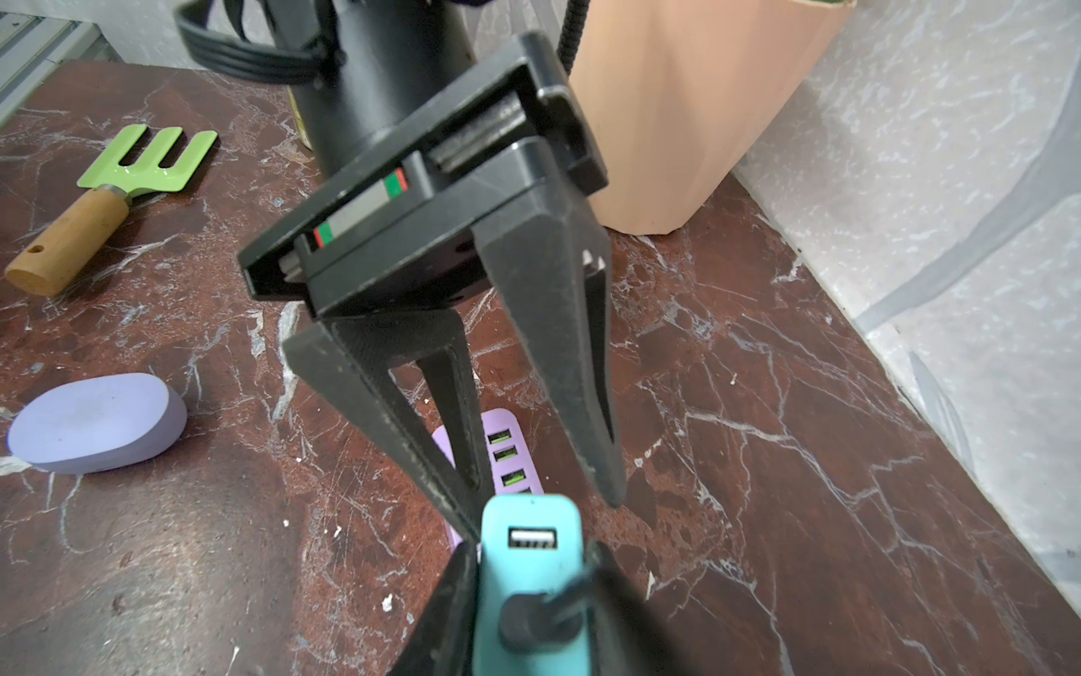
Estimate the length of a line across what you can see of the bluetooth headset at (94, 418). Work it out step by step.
Actual size ≈ 4.3 cm
Opposite edges: (87, 379), (104, 470)
Size in the image = √((104 - 87)² + (470 - 379)²) = 93 px
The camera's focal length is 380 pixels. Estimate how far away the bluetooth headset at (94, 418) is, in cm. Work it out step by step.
Depth = focal length · actual size / size in the image = 380 · 4.3 / 93 = 17.6 cm
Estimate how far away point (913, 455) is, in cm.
28.7
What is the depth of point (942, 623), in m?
0.225
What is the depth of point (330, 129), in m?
0.098
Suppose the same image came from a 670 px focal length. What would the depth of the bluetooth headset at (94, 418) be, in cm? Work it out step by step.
Depth = focal length · actual size / size in the image = 670 · 4.3 / 93 = 31.0 cm
